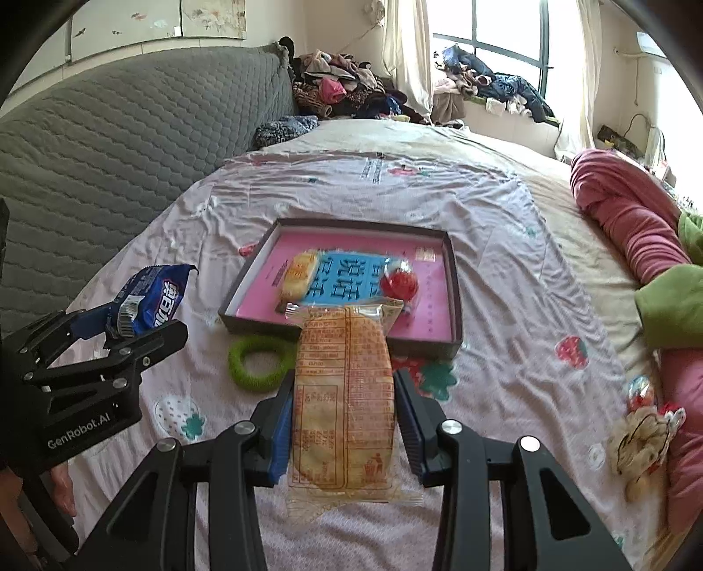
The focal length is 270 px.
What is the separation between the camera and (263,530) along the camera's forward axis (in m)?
0.171

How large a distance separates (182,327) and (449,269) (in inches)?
14.12

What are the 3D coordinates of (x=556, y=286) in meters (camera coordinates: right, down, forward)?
(0.361, -0.036, 0.369)

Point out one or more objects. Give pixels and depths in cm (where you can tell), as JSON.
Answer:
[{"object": "small cake", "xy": [302, 272], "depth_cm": 36.5}, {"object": "clear-wrapped yellow cake", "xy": [345, 395]}]

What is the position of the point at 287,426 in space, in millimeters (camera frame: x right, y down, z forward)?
(-21, 41, 84)

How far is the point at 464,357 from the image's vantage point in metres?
0.301

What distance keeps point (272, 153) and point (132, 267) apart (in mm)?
584

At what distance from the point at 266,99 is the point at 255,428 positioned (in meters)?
1.481

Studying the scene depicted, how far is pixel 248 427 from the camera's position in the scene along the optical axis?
73mm

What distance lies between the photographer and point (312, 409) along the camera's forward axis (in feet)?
0.304

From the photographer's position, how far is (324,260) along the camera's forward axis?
419 millimetres

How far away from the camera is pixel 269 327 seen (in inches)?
12.26

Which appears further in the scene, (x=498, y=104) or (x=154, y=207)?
(x=498, y=104)

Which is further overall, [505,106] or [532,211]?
[505,106]

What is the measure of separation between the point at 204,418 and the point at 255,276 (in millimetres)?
228

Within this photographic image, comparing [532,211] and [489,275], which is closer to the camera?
[489,275]

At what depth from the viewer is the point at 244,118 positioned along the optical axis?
3.011 ft

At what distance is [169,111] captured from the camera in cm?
55.6
